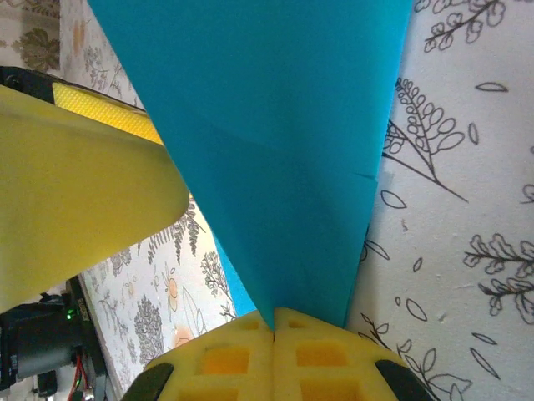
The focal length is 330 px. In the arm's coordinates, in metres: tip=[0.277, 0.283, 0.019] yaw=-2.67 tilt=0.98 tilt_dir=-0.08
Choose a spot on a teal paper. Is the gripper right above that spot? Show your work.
Teal paper: pixel (265, 95)
Spot straight below the gripper: (294, 318)
Error right in the image ≈ 0.018 m (as if seen from straight overhead; perspective puts the point's pixel left of the landing spot)
Error up in the image ≈ 0.058 m
Image right, in the arm's axes = (cos(yaw), sin(yaw)) = (cos(-2.67), sin(-2.67)) = (-0.891, -0.454)
Image up, in the arm's axes = (-sin(yaw), cos(yaw)) = (0.454, -0.891)
Move = error right × image right + error up × image up = 0.018 × (-0.891, -0.454) + 0.058 × (0.454, -0.891) = (0.010, -0.060) m
New position = tip + move = (0.277, 0.283) + (0.010, -0.060) = (0.287, 0.223) m
Distance to move = √(0.010² + (-0.060)²) = 0.061 m
Lined up (within 0.02 m)? 0.061 ≥ 0.02, so no
